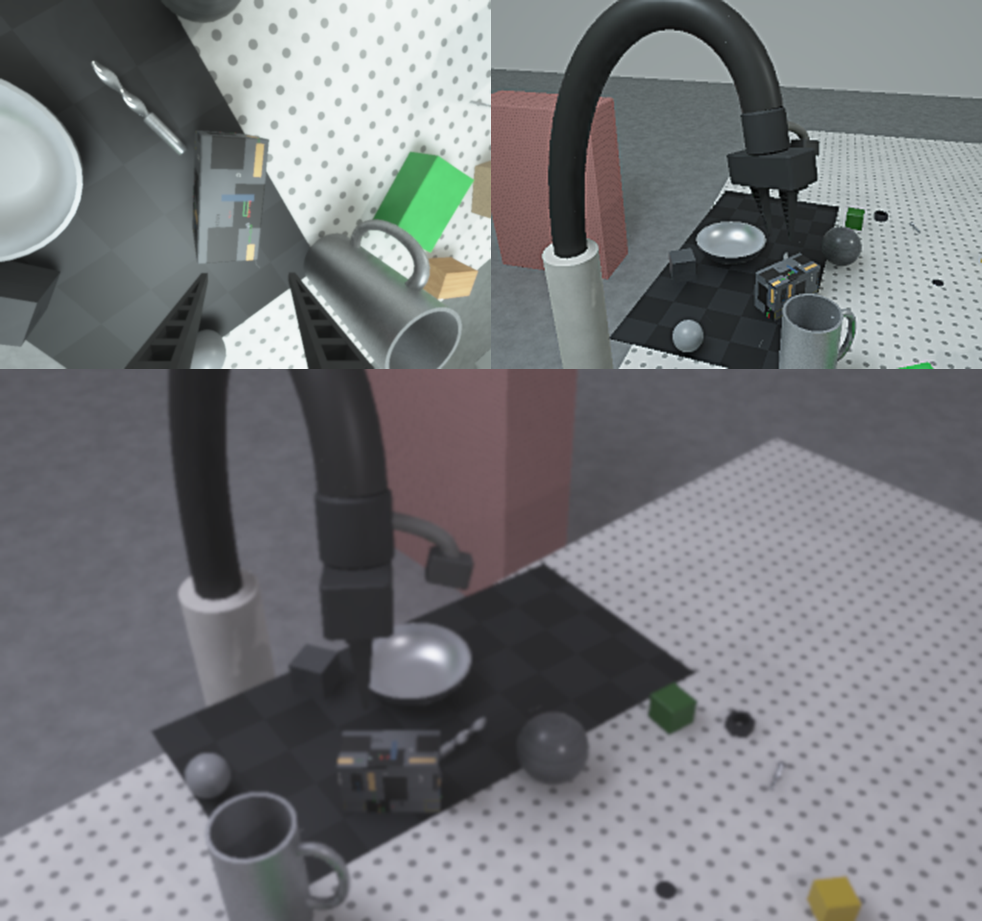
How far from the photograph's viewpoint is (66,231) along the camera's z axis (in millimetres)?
196

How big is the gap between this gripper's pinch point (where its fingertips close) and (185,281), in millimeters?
145

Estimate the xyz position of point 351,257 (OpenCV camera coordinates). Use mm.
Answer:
(97, 66, 224)

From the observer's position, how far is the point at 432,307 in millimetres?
162

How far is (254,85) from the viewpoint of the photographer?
0.207 metres

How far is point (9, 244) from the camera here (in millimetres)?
169

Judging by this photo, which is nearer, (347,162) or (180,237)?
(180,237)

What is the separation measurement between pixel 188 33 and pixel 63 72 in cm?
9.2

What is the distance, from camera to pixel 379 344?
16.7 cm

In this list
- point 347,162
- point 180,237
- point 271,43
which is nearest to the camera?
point 271,43

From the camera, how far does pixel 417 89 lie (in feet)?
0.823

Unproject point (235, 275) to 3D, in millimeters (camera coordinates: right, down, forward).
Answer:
(-10, 92, 248)

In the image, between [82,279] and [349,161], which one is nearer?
[82,279]

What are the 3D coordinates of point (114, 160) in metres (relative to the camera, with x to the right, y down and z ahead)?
(-0.103, -0.019, 0.192)

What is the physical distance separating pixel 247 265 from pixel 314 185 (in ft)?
0.350

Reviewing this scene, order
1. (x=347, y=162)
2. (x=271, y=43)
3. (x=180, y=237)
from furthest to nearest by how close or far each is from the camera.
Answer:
(x=347, y=162) > (x=180, y=237) > (x=271, y=43)

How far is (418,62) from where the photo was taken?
243mm

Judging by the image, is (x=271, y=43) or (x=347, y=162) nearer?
(x=271, y=43)

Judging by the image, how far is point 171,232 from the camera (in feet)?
0.720

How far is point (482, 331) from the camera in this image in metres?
1.710

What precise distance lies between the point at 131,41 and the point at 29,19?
0.061 metres

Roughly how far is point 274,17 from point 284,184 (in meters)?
0.141

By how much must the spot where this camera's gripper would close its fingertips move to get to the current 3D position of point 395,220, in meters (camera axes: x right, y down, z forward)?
(0.154, -0.005, 0.140)

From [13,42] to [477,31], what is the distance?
408 millimetres

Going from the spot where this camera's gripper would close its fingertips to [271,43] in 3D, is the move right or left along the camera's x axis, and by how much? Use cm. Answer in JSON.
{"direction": "right", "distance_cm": 2.0}

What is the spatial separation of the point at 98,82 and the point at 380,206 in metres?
0.293

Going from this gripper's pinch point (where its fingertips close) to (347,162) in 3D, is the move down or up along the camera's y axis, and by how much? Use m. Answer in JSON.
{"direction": "up", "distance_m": 0.065}
